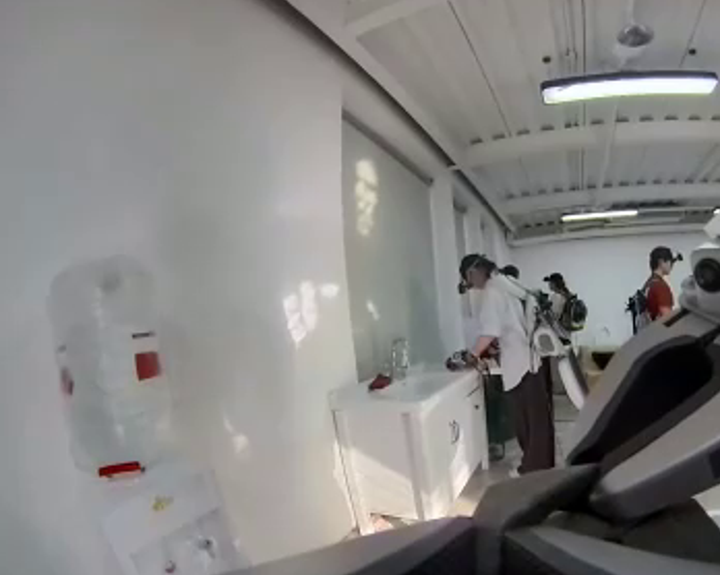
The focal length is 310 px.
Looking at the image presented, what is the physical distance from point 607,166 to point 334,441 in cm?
380.8

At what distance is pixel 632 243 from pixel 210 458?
4922 millimetres

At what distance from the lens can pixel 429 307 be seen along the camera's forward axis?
287.4 cm

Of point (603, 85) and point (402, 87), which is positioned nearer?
point (603, 85)

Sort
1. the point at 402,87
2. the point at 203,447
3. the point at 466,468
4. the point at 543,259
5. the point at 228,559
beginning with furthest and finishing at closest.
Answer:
the point at 543,259 → the point at 402,87 → the point at 466,468 → the point at 203,447 → the point at 228,559

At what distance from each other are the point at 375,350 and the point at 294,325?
0.816m

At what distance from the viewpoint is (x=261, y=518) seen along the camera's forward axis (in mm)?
996

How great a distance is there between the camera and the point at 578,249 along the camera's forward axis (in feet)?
12.053

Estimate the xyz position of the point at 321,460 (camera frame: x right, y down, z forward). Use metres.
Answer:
(-0.211, 0.753, 1.303)

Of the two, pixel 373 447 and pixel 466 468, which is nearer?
pixel 373 447

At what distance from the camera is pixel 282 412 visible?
4.010ft

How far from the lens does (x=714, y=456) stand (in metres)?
0.047

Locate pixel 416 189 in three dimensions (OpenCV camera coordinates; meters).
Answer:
(0.510, -0.963, 3.040)

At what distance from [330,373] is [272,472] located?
524mm

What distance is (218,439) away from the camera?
0.991m

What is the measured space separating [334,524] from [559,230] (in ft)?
14.352

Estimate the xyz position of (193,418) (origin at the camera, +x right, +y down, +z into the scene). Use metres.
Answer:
(-0.549, 0.381, 0.949)

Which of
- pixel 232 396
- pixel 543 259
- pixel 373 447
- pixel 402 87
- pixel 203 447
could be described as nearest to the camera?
pixel 203 447

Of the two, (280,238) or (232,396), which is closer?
(232,396)

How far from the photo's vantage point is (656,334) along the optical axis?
0.111 metres

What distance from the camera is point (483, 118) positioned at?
2.646 m

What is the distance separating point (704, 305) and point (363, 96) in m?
2.464

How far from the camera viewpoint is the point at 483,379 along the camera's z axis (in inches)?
78.12
